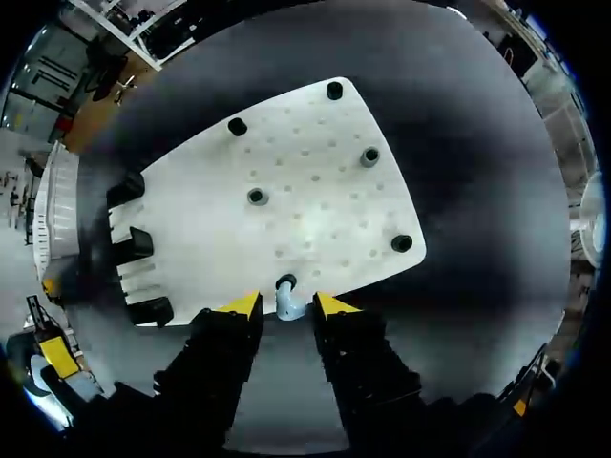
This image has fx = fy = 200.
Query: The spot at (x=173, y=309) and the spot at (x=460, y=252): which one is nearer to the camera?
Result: Going with the spot at (x=460, y=252).
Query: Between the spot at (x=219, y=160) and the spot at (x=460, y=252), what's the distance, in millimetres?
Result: 208 mm
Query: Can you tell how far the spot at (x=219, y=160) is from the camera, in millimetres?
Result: Around 148 mm.
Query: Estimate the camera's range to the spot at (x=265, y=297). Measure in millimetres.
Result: Depth: 137 mm.
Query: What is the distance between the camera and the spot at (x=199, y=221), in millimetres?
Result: Somewhere near 148 mm.
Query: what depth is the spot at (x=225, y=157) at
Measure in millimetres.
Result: About 148 mm from the camera.
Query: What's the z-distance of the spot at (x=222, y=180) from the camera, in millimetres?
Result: It's about 147 mm away.
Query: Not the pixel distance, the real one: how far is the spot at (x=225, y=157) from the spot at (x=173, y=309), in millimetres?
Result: I'd say 143 mm.
